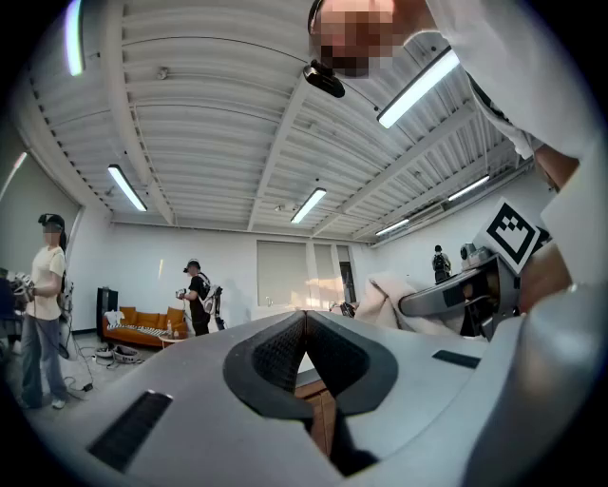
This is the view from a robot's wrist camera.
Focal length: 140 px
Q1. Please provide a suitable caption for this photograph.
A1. A wrist-level fisheye view shows a gripper in a bright room where several people are at work.

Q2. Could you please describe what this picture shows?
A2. The picture is a fisheye view over a grey gripper with black textured fingers, showing a white-walled room with a ribbed ceiling and strip lights, an orange sofa, and several people, one of whom is leaning in close at the upper right.

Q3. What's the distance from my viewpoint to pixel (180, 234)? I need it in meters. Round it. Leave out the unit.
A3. 3.0

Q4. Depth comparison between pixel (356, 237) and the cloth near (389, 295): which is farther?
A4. pixel (356, 237)

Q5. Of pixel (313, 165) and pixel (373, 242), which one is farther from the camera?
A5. pixel (373, 242)

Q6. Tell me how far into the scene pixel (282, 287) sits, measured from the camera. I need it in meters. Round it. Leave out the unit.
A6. 3.9

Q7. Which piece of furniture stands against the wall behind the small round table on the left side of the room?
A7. An orange sofa

